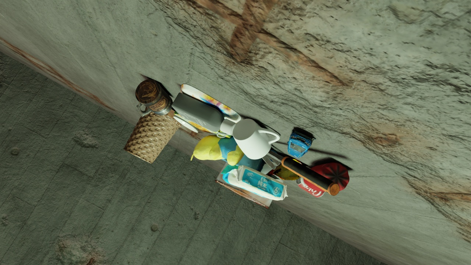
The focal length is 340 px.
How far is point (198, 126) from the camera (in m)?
1.069
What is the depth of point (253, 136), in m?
0.846
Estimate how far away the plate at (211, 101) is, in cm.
96.4
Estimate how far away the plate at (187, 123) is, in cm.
121.7
